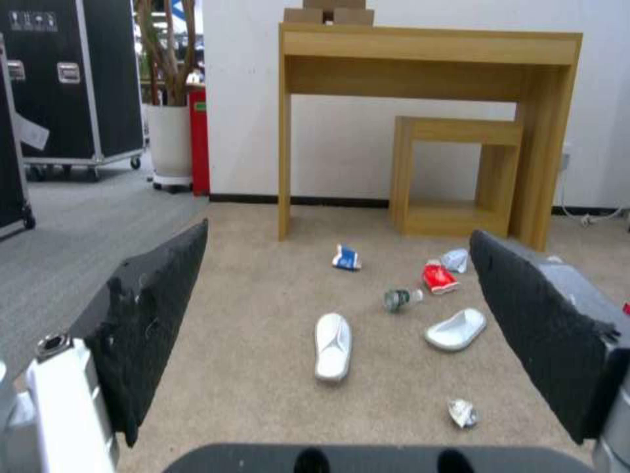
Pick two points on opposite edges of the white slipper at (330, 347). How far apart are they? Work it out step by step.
Real size ≈ 10.0 cm
Opposite edges: (315, 347), (351, 347)
Apparent size = 351 - 315 = 36 px
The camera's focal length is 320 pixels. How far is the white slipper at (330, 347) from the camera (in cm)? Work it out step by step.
Distance = focal length × real size / apparent size = 320 × 10.0 / 36 = 88.9 cm
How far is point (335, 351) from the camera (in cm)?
88.2
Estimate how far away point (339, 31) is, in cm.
143.3
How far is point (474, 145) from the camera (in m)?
2.117
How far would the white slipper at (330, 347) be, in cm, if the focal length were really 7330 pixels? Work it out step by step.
Distance = focal length × real size / apparent size = 7330 × 10.0 / 36 = 2036.1 cm
